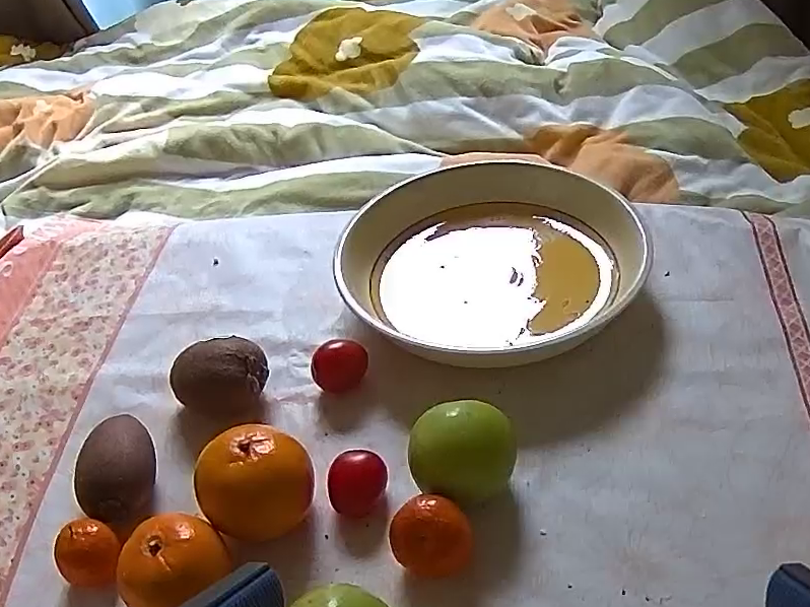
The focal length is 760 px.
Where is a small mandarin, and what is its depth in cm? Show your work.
Pixel: (432, 535)
Edges: (431, 493), (431, 579)
Apparent size = 579 − 493 = 86 px
Physical size ≈ 4.0 cm
Depth = focal length × physical size / apparent size = 760 × 4.0 / 86 = 35.3 cm
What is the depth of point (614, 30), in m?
1.21
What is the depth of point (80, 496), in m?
0.36
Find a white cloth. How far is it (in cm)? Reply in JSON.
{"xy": [661, 477], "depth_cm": 39.3}
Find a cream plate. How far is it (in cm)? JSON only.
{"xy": [635, 244], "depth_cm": 48.0}
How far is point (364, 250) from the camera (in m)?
0.50
